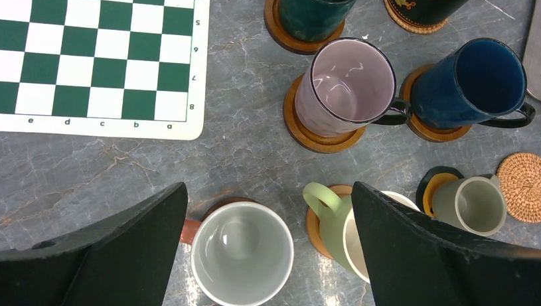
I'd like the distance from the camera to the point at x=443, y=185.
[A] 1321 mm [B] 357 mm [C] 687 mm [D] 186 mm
[B]
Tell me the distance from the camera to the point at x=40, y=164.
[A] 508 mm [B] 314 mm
[B]
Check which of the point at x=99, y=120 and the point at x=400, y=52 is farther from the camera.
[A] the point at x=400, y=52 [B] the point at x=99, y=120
[A]
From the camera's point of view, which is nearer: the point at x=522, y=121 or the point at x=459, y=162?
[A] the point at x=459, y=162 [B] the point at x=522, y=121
[B]
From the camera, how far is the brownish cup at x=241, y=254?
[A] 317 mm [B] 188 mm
[A]
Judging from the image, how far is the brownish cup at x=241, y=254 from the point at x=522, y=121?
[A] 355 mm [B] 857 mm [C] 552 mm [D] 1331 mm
[A]
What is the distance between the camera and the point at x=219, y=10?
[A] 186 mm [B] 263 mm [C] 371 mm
[C]
